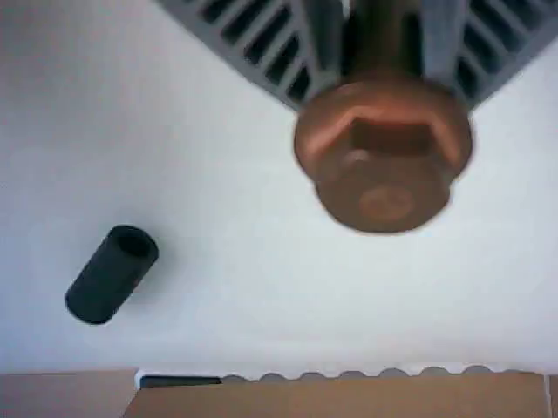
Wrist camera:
Camera-to-spot at (x=194, y=183) range (mm)?
About 271 millimetres
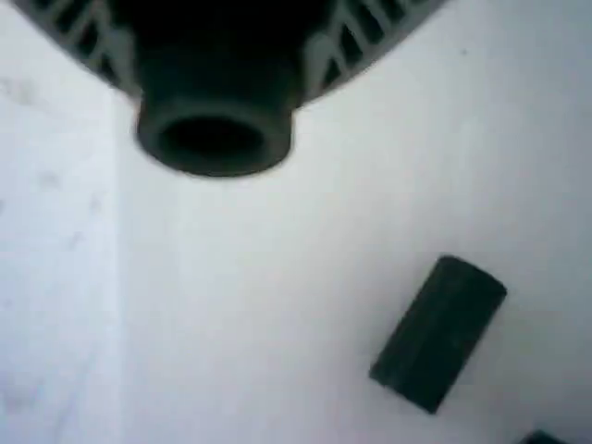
Camera-to-spot at (x=455, y=81) range (mm)?
About 217 millimetres
